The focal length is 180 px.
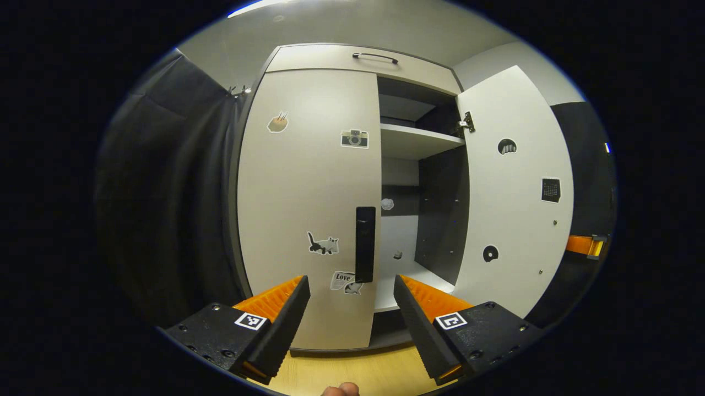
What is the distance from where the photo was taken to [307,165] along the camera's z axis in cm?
27.0

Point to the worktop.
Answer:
[352, 372]

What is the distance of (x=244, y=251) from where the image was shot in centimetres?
25.4

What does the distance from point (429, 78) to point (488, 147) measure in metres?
0.245

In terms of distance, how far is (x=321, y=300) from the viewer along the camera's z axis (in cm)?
28.0

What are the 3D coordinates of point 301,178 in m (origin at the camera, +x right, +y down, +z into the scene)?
(-0.080, -0.040, 0.269)

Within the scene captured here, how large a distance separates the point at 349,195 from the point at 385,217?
1.360 feet

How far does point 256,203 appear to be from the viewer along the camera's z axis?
258 millimetres

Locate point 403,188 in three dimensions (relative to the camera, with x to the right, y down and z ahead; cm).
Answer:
(20.4, -5.6, 67.0)

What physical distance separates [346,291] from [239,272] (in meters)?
0.204

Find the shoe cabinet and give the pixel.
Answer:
(330, 58)

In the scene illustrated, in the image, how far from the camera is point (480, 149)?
304 millimetres

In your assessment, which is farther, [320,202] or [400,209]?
[400,209]

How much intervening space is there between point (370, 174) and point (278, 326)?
26.4 cm

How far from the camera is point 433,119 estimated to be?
47.9 centimetres

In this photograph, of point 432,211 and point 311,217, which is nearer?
point 311,217

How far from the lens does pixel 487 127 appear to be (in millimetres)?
268

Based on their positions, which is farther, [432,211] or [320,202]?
[432,211]

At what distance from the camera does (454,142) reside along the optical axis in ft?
1.173
